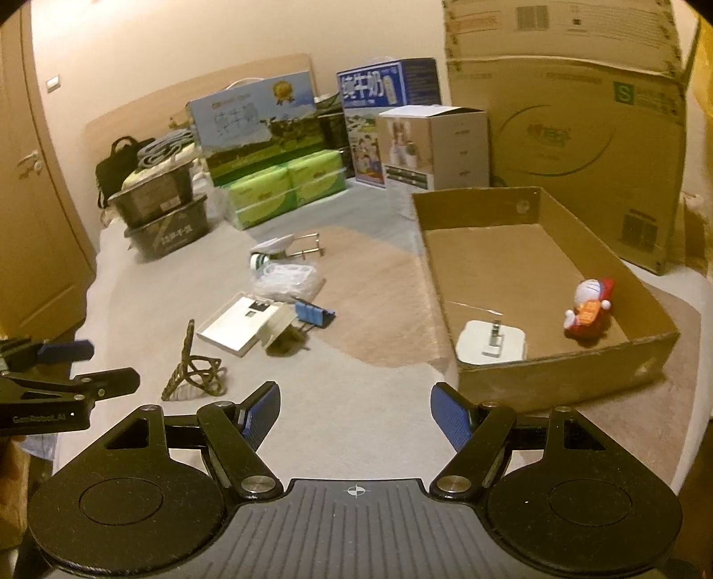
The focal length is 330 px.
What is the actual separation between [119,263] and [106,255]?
0.17 meters

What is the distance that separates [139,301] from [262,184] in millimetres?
328

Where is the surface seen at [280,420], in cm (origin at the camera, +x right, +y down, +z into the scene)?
(-6.4, 9.8, 27.4)

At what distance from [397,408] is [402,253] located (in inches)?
10.14

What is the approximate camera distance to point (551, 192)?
1.392 feet

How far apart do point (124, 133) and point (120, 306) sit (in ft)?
4.32

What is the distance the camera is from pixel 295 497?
0.176 feet

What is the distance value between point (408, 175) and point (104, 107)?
5.523 feet

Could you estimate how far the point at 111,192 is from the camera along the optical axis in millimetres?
1218

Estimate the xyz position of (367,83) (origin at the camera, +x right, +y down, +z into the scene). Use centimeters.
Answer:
(2.6, -45.1, 56.1)

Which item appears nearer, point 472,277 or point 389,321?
point 389,321

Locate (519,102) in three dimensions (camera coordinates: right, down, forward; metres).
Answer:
(0.246, -0.308, 0.384)

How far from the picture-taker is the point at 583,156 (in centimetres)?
34.7

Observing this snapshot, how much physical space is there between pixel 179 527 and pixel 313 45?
2.15 m

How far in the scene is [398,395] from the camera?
10.89 inches

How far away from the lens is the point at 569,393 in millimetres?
220

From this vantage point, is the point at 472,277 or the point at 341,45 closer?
the point at 472,277

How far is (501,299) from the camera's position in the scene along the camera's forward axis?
350mm

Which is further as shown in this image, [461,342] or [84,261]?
[84,261]

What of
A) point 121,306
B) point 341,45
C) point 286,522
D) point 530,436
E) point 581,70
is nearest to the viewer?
point 286,522

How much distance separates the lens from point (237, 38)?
4.280 ft

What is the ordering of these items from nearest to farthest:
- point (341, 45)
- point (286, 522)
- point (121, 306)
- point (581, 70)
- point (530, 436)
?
point (286, 522) → point (530, 436) → point (581, 70) → point (121, 306) → point (341, 45)

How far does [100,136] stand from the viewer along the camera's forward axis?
3.691 ft
